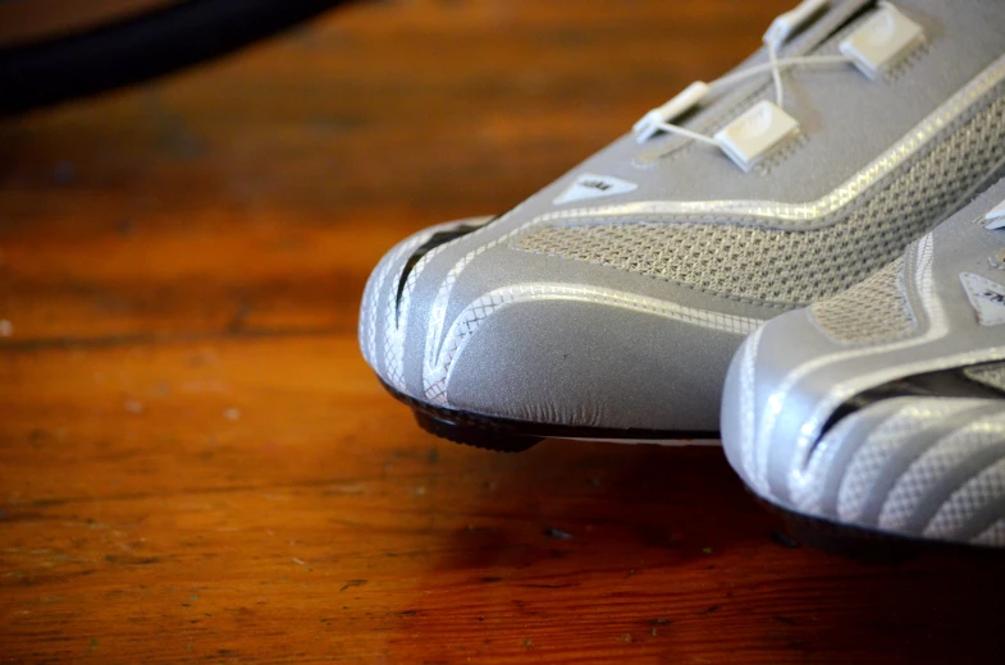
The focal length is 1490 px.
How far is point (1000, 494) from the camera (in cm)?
33.0
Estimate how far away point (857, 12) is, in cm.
43.9
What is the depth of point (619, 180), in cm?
42.3
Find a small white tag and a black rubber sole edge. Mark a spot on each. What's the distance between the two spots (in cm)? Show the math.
Small white tag: at (594, 188), depth ≈ 42.3 cm
Black rubber sole edge: at (519, 429), depth ≈ 39.8 cm
Difference in the image plane ≈ 7.0 cm
Depth difference = 42.3 - 39.8 = 2.5 cm
Distance = √(difference in the image plane² + depth difference²) = √(7.0² + 2.5²) = 7.4 cm
